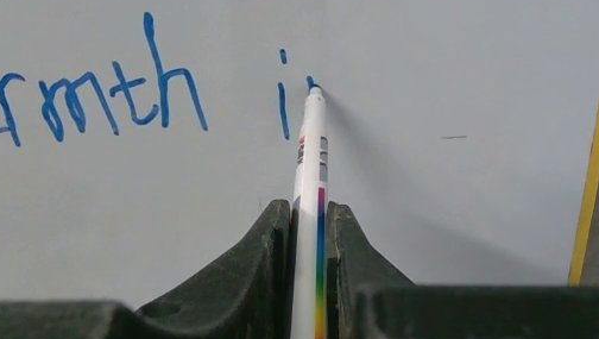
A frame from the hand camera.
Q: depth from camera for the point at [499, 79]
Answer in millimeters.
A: About 206 millimeters
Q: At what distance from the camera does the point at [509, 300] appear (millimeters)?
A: About 34 millimeters
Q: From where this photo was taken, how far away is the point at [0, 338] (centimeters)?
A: About 3.6 centimeters
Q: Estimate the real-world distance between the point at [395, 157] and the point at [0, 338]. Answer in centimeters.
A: About 19.7 centimeters
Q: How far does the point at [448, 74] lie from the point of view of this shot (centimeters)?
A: About 20.6 centimeters
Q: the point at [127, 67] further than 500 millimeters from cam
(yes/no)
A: No
